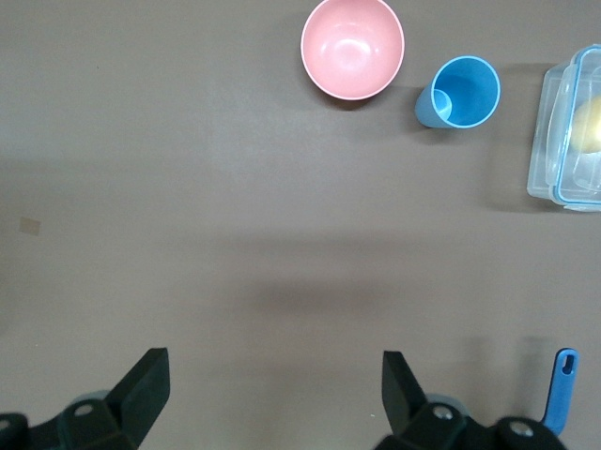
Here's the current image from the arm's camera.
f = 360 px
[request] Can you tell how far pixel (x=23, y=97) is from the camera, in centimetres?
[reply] Maybe 52.3 cm.
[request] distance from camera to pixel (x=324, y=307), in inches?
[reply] It's roughly 22.5 in from the lens.
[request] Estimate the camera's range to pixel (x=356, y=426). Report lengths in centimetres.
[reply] Close to 60.0 cm.
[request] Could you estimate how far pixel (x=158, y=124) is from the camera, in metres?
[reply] Roughly 0.531 m.
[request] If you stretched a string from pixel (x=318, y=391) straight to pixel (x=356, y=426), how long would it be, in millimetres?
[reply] Somewhere around 89 mm.
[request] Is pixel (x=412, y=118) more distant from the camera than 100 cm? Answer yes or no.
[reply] No.
